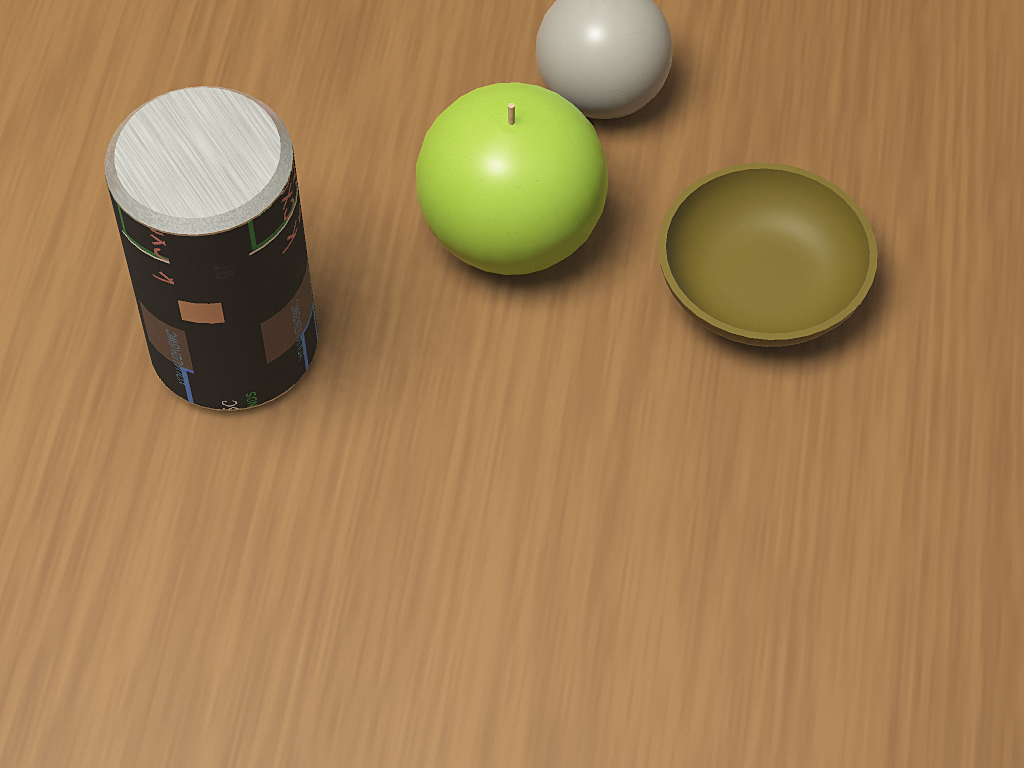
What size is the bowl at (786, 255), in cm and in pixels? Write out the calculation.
True span ≈ 8.5 cm
Edges: (659, 255), (876, 255)
Span in pixels = 876 - 659 = 217 px
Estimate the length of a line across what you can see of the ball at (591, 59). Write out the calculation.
True span ≈ 5.5 cm
Edges: (536, 59), (671, 59)
Span in pixels = 671 - 536 = 135 px
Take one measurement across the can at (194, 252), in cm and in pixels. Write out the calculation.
True span ≈ 6.5 cm
Edges: (128, 269), (303, 226)
Span in pixels = √((303 - 128)² + (269 - 226)²) = 180 px
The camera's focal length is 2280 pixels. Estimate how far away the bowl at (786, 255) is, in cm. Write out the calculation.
Distance = focal length × true span / span in pixels = 2280 × 8.5 / 217 = 89.3 cm
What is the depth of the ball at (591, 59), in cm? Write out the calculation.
Distance = focal length × true span / span in pixels = 2280 × 5.5 / 135 = 92.9 cm
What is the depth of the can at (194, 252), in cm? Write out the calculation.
Distance = focal length × true span / span in pixels = 2280 × 6.5 / 180 = 82.3 cm
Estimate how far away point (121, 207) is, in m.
0.789
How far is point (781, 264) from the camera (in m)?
0.914
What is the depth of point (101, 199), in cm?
93.8
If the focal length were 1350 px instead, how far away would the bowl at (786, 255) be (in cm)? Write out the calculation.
Distance = focal length × true span / span in pixels = 1350 × 8.5 / 217 = 52.9 cm
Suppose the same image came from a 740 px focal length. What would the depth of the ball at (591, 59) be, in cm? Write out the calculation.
Distance = focal length × true span / span in pixels = 740 × 5.5 / 135 = 30.1 cm
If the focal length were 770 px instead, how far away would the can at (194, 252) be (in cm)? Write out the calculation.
Distance = focal length × true span / span in pixels = 770 × 6.5 / 180 = 27.8 cm
